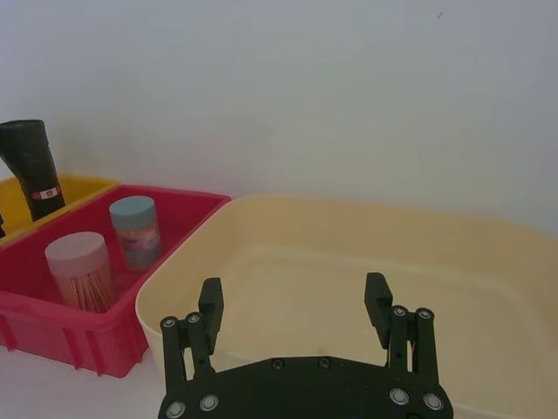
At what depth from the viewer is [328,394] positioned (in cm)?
10.1

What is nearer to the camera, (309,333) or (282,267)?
(309,333)

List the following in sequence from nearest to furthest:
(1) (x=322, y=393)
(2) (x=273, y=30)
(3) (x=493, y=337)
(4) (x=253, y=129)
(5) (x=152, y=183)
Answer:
(1) (x=322, y=393), (3) (x=493, y=337), (2) (x=273, y=30), (4) (x=253, y=129), (5) (x=152, y=183)

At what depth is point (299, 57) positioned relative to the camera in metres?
0.364

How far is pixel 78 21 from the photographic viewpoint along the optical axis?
1.384ft

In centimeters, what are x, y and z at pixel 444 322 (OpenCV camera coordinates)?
(15.7, 10.8, 32.6)

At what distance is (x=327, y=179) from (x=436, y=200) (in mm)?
126

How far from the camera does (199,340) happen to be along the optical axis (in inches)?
5.44

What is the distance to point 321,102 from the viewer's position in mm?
379

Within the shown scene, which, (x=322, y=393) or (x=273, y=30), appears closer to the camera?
(x=322, y=393)

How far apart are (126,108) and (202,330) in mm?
408

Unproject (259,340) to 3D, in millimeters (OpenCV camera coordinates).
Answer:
(-20, 122, 322)

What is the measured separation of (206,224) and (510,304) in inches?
12.81

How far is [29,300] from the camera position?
0.873ft

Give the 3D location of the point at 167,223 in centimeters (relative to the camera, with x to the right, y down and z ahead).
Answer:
(-15.8, 2.0, 48.0)

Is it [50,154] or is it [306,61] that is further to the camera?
[50,154]

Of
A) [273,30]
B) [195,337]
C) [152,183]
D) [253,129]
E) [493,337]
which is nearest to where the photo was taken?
[195,337]

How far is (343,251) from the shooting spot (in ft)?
1.398

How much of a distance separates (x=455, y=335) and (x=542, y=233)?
14.3 cm

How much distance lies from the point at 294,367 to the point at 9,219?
0.578 metres

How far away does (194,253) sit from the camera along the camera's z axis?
0.344m

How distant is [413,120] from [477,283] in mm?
189

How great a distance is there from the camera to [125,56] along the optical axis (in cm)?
42.6
